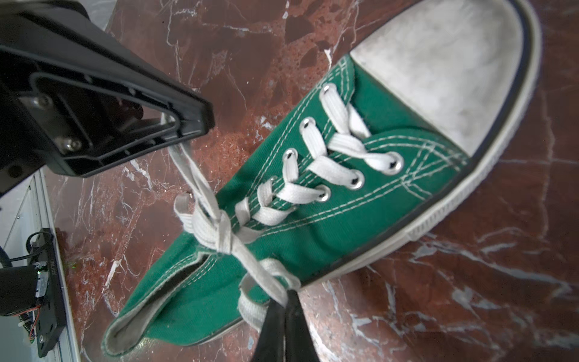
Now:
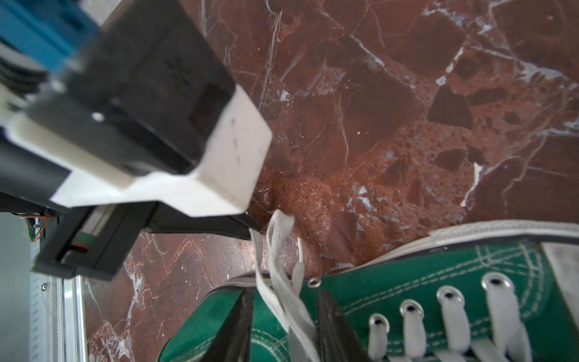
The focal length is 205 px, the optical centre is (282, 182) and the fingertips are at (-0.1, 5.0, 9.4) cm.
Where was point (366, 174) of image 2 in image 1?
[261, 106]
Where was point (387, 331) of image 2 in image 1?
[276, 181]
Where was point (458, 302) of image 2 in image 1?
[312, 125]
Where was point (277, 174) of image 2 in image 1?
[203, 149]
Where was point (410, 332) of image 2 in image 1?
[288, 168]
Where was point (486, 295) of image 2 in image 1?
[323, 104]
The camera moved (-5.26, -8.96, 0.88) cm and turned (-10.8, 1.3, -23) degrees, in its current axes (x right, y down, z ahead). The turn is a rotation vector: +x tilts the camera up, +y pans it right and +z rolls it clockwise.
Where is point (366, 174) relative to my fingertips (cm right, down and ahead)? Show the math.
Same point in image 1: (261, 106)
Lens distortion: small
Corrected for the turn = (261, 106) rotated by (10.8, -1.3, 23) degrees = (297, 56)
Shift in y = 56 - 174 = -118 px
Pixels from centre = 56 - 182 = -126 px
Depth = (focal length * move down - pixels from centre * move ahead) / shift = (205 * (-8.96) - (-126) * 0.88) / (-118) = (-1836.8 - (-110.88)) / (-118) = -1725.92 / (-118) = 14.6 cm
Right of the camera = (x - centre x) * depth / focal length = (366 - 282) * 14.6 / 205 = 6.0 cm
Down from the camera = (y - centre y) * depth / focal length = (174 - 182) * 14.6 / 205 = -0.6 cm
From the fingertips = (right, down, depth) - fingertips = (6.0, -0.6, 14.6) - (-0.1, 5.0, 9.4) = (6.1, -5.6, 5.2) cm
Between the fingers? no
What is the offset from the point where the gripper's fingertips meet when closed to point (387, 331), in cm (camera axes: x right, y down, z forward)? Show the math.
Same point in image 1: (276, 181)
Lens distortion: small
Corrected for the turn = (276, 181) rotated by (10.8, -1.3, 23) degrees = (280, 140)
Shift in y = 140 - 331 = -191 px
Pixels from centre = 140 - 182 = -42 px
Depth = (focal length * move down - pixels from centre * move ahead) / shift = (205 * (-8.96) - (-42) * 0.88) / (-191) = (-1836.8 - (-36.96)) / (-191) = -1799.84 / (-191) = 9.4 cm
Right of the camera ~ 4.9 cm
Down from the camera ~ 6.4 cm
From the fingertips = (right, down, depth) - fingertips = (4.9, 6.4, 9.4) - (-0.1, 5.0, 9.4) = (5.0, 1.4, 0.0) cm
Between the fingers? maybe
